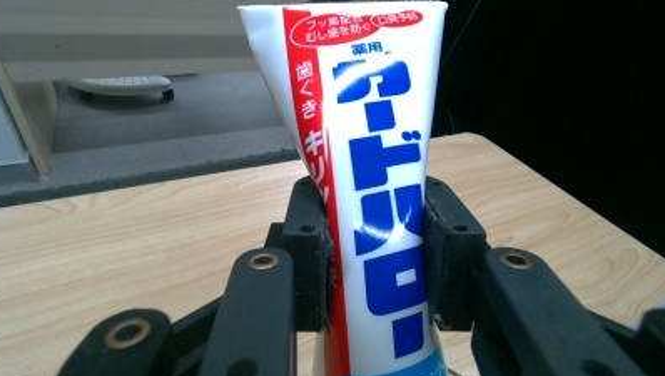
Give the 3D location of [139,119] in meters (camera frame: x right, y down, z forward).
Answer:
(-0.781, -0.277, 1.451)

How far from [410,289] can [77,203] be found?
32.2 cm

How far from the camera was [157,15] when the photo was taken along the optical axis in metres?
1.03

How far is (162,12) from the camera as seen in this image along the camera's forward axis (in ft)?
3.39

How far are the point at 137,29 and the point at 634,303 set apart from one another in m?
1.23

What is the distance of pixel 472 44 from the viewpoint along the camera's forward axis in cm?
119.9

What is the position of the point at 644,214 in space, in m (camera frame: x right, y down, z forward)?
(0.728, 0.062, 0.847)

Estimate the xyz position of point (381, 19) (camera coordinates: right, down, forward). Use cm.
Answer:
(1.2, -4.2, 8.9)

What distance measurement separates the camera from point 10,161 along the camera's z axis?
1055mm

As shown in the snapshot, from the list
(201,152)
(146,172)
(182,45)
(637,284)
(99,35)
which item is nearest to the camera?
(637,284)

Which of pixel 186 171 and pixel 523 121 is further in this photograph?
pixel 186 171

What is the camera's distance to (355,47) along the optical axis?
8.8 cm

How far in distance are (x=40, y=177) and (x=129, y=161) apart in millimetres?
249

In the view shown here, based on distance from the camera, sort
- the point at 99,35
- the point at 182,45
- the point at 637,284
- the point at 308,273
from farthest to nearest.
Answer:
the point at 182,45, the point at 99,35, the point at 637,284, the point at 308,273

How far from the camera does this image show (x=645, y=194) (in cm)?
83.8

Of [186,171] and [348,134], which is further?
[186,171]

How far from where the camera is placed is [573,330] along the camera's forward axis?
0.177ft

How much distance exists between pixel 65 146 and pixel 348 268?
150.1 centimetres

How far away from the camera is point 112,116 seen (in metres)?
1.44

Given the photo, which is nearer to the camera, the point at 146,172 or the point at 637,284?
the point at 637,284

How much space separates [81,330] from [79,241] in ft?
0.26

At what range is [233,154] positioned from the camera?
1.36 metres
